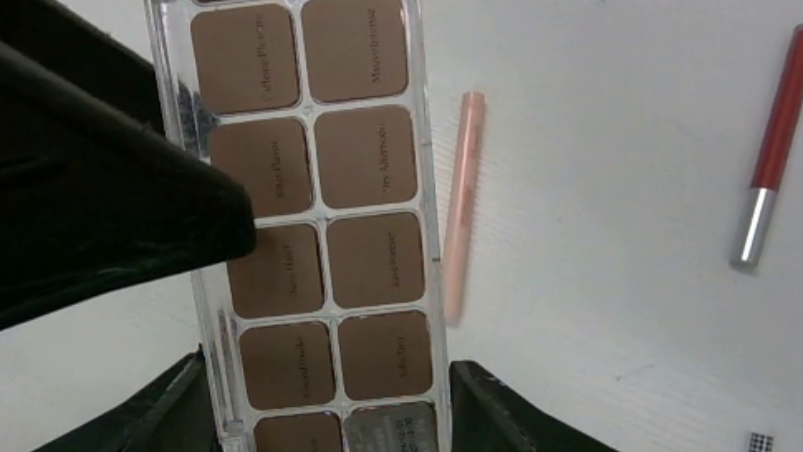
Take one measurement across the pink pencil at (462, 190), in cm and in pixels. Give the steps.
Actual size ≈ 13.0 cm
Endpoints: (448, 321), (474, 93)
Apparent size = sqrt((474 - 448)^2 + (321 - 93)^2) = 229 px
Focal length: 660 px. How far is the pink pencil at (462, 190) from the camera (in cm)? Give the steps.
Distance = focal length * actual size / apparent size = 660 * 13.0 / 229 = 37.5 cm
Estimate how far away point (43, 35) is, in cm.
15.7
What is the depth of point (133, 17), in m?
0.426
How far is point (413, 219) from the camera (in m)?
0.132
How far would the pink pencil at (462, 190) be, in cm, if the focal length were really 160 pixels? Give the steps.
Distance = focal length * actual size / apparent size = 160 * 13.0 / 229 = 9.1 cm
